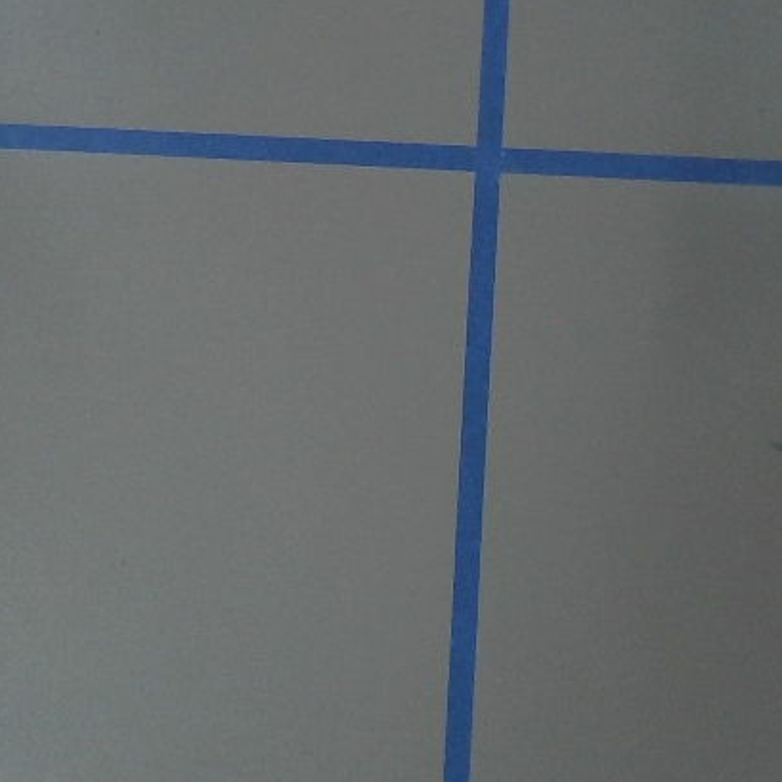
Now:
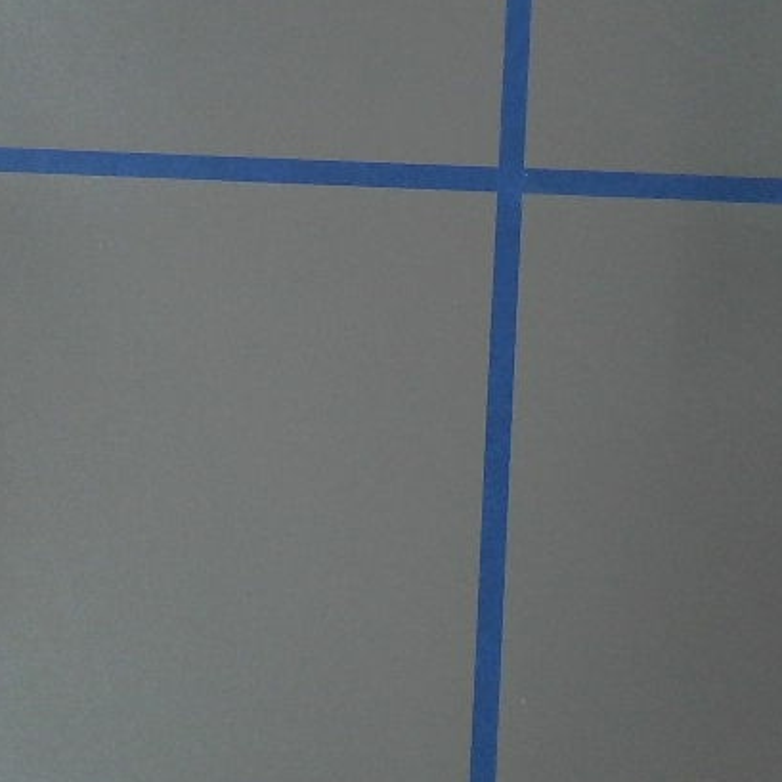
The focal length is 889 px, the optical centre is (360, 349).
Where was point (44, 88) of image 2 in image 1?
[17, 63]
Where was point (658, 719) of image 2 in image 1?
[633, 699]
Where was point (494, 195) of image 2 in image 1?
[472, 175]
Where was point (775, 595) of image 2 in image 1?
[749, 575]
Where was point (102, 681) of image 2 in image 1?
[73, 664]
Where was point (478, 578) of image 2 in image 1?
[454, 558]
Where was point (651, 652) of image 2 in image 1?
[626, 633]
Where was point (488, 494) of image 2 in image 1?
[464, 474]
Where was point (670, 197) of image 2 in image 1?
[647, 178]
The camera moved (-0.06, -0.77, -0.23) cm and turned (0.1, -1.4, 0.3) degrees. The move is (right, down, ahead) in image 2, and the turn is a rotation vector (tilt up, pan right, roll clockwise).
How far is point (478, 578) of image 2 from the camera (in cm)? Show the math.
In image 1: (454, 558)
Lens distortion: small
With the camera's turn undone = (454, 558) rotated by (-0.1, 1.4, -0.3) degrees = (477, 560)
Shift in y = 560 − 578 = -18 px
Pixels from centre = 560 − 349 = 211 px
Depth = (focal length × move down − pixels from centre × move ahead) / shift = (889 × (-0.77) − 211 × (-0.23)) / (-18) = (-684.53 − (-48.53)) / (-18) = -636 / (-18) = 35.3 cm
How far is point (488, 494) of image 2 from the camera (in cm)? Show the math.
In image 1: (464, 474)
Lens distortion: small
With the camera's turn undone = (464, 474) rotated by (-0.1, 1.4, -0.3) degrees = (487, 475)
Shift in y = 475 − 494 = -19 px
Pixels from centre = 475 − 349 = 126 px
Depth = (focal length × move down − pixels from centre × move ahead) / shift = (889 × (-0.77) − 126 × (-0.23)) / (-19) = (-684.53 − (-28.98)) / (-19) = -655.55 / (-19) = 34.5 cm
